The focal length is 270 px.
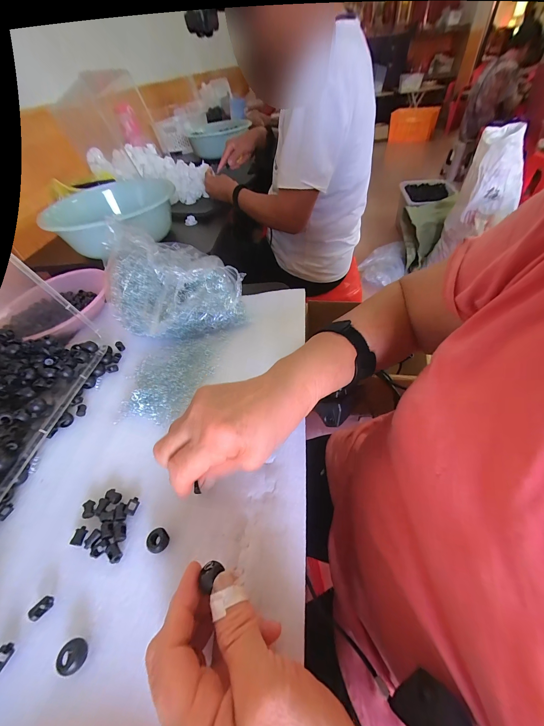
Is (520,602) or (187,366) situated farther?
(187,366)

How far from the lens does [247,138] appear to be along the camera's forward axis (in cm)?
77.2

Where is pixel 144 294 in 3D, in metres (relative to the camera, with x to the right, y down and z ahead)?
(-0.192, -0.103, 0.409)

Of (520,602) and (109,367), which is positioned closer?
(520,602)

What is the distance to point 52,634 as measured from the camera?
0.20 m

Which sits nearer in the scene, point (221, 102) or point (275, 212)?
point (275, 212)

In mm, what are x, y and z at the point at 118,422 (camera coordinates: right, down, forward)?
(-179, 69, 318)

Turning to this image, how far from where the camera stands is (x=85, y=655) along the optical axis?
0.19 meters

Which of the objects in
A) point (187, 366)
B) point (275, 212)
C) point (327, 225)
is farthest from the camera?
point (327, 225)

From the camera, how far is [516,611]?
149mm

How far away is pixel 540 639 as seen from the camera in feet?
0.46

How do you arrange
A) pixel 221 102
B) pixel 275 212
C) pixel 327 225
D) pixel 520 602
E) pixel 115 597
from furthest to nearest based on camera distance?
pixel 221 102 > pixel 327 225 > pixel 275 212 > pixel 115 597 > pixel 520 602

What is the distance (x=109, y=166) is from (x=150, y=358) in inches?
28.56

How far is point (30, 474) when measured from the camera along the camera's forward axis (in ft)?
0.95

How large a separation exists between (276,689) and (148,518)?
0.540 feet

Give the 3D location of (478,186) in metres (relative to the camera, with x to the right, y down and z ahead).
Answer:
(0.948, -0.810, 1.250)

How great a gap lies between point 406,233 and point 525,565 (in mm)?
1948

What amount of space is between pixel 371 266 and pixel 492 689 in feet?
6.11

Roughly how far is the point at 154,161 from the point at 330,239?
650mm

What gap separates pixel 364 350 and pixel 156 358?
27.4 cm

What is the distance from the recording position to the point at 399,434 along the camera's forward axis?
0.832 ft

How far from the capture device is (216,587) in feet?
0.57

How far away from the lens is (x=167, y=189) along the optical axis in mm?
655
